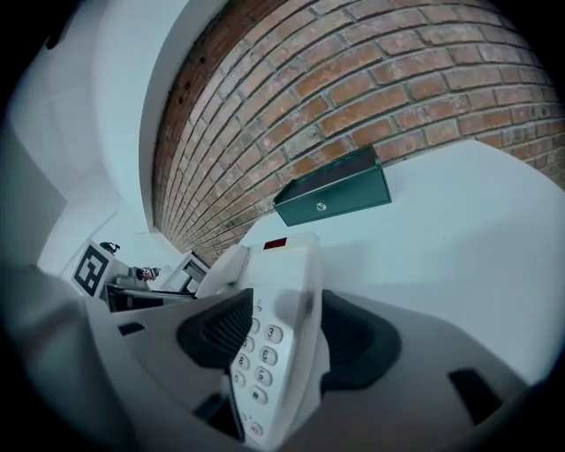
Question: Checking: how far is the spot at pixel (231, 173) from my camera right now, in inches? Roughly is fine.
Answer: 20 inches.

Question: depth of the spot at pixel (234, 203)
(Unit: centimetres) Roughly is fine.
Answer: 61 centimetres.

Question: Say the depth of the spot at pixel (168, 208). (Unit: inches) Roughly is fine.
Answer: 40 inches.

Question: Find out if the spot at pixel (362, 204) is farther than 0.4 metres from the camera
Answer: No.

